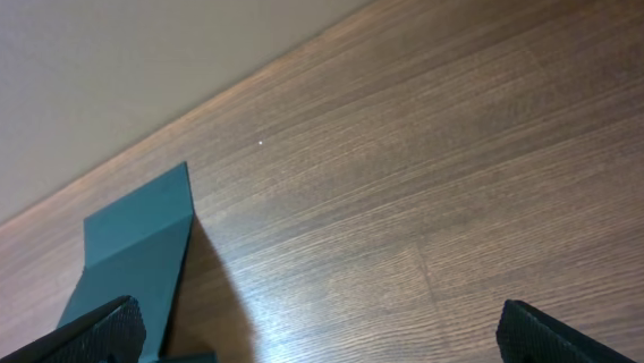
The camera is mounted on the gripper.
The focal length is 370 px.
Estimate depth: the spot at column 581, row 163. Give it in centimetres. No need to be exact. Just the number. 31
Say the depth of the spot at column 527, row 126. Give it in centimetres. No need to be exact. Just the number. 33
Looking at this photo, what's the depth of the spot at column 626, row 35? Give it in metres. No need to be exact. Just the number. 0.32
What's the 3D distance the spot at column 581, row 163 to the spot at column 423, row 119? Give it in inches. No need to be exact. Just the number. 6
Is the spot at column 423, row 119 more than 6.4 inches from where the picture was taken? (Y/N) Y.
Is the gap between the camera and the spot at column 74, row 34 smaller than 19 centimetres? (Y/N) N.
